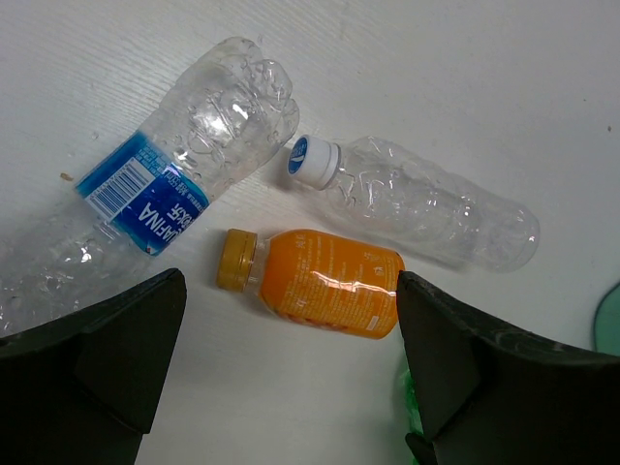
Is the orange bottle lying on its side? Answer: Yes, the orange bottle is lying on its side.
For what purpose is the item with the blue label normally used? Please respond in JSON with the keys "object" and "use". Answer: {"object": "plastic water bottle", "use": "holding drinking water"}
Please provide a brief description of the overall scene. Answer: Several plastic bottles lie on a pale surface, including a clear bottle with a blue label, a smaller clear bottle with a white cap and an orange bottle. Two dark gripper fingers extend into the view from the bottom. Part of a green object is visible behind the right finger, and a teal object appears at the right edge.
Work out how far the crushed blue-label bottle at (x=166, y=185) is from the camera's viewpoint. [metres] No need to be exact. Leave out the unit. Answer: 0.19
